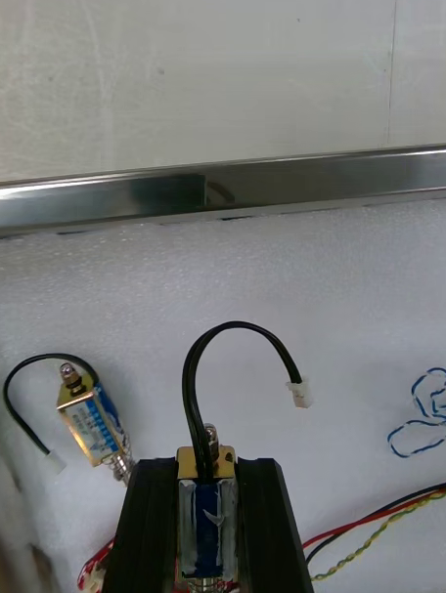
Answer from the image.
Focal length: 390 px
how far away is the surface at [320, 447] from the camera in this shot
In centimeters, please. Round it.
17

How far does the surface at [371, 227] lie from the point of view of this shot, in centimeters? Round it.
14

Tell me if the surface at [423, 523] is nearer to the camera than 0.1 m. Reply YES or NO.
NO

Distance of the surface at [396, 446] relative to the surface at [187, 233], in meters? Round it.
0.14

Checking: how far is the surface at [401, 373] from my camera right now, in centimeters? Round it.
17

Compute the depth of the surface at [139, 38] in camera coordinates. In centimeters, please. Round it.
11

